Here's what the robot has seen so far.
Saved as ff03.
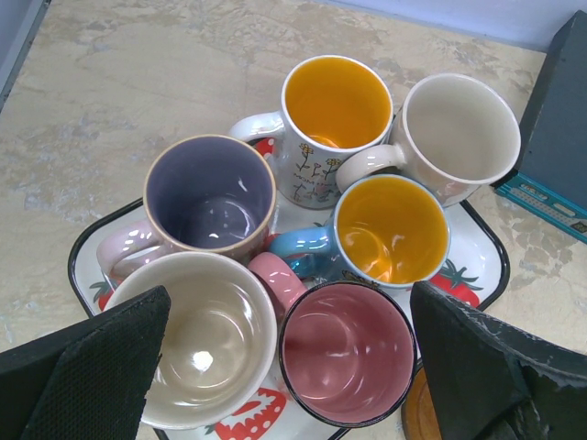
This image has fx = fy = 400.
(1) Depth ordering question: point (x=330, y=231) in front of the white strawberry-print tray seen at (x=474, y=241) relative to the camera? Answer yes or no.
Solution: yes
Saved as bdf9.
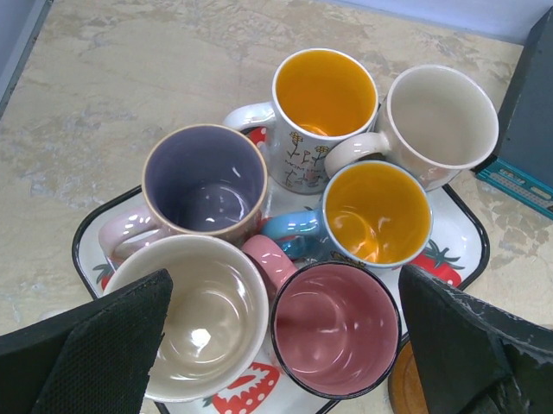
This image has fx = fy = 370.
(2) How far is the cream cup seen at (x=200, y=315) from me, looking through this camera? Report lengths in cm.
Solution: ~33.0 cm
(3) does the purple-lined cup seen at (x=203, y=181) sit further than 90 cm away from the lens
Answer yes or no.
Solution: no
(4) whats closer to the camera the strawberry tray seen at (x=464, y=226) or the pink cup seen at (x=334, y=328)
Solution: the pink cup
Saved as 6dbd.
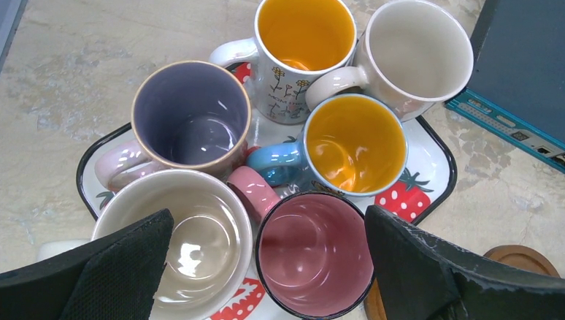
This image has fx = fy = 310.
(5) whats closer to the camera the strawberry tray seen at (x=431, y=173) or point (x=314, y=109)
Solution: point (x=314, y=109)
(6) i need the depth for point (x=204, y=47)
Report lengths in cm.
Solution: ~37.8 cm
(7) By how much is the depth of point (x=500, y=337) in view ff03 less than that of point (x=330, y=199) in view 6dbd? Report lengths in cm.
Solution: 14.5 cm
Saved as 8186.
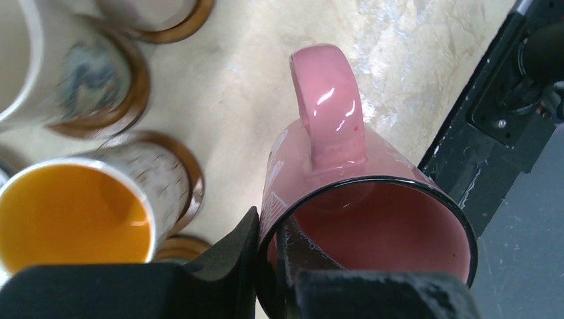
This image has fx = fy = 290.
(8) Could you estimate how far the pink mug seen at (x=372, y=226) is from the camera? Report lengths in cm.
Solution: ~16.1 cm
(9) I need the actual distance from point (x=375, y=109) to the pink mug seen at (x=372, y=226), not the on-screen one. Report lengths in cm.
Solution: ~18.2 cm
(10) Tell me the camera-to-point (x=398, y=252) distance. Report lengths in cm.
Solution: ~14.4 cm
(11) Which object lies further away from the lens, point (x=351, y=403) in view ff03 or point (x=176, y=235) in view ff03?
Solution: point (x=176, y=235) in view ff03
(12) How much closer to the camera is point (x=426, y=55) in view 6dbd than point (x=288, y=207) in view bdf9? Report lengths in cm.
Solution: 10.3 cm
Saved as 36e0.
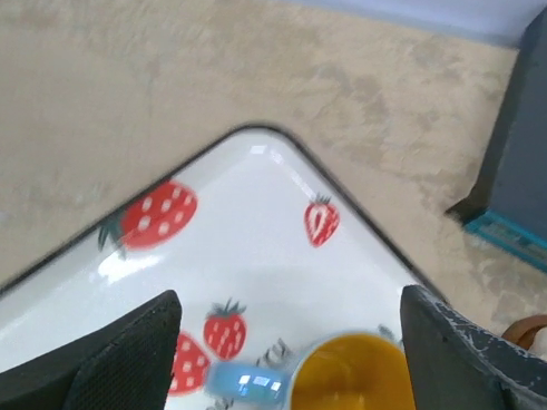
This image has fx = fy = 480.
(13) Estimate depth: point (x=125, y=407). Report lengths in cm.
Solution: ~10.5 cm
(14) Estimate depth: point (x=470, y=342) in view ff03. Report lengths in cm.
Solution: ~9.2 cm
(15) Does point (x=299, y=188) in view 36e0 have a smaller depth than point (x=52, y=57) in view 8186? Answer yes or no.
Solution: no
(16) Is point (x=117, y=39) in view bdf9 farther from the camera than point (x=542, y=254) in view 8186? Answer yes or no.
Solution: yes
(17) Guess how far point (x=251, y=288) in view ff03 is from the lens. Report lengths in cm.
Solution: ~24.0 cm
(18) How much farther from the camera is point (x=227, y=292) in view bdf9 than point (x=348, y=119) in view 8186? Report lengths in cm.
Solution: 23.9 cm
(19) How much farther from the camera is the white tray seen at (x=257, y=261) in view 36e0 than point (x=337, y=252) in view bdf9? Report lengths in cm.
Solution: 12.6 cm
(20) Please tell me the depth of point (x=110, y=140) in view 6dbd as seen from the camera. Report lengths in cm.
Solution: ~33.3 cm
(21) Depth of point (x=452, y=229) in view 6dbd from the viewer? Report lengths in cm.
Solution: ~36.1 cm
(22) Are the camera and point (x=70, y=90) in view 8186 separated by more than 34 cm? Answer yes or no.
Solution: no
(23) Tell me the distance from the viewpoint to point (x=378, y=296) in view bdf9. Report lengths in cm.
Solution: ~25.2 cm
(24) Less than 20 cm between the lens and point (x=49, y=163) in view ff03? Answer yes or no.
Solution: no
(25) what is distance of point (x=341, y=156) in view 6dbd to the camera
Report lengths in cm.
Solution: ~32.4 cm
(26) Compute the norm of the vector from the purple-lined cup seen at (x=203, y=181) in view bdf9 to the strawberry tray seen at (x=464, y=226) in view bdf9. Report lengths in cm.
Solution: ~27.9 cm
